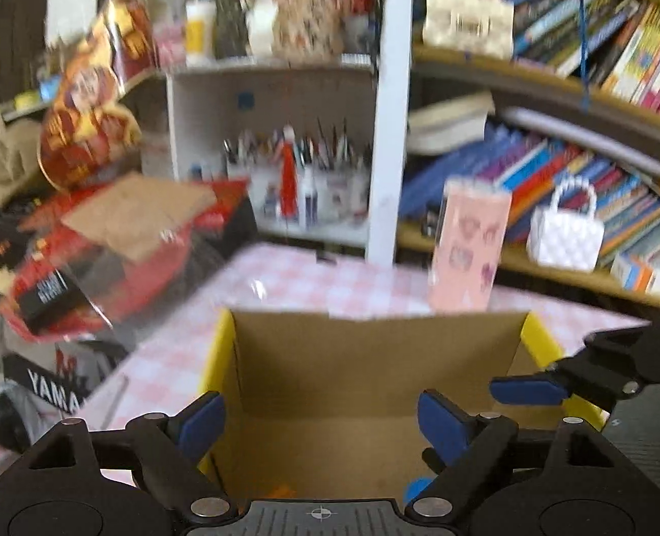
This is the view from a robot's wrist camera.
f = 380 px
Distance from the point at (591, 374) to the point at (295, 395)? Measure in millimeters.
225mm.
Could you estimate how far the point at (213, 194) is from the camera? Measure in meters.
0.600m.
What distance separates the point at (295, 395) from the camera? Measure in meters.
0.297m.
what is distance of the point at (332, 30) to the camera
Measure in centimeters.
48.6cm.
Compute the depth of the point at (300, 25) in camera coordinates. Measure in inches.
17.3in.
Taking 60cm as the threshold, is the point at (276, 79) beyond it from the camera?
Yes.
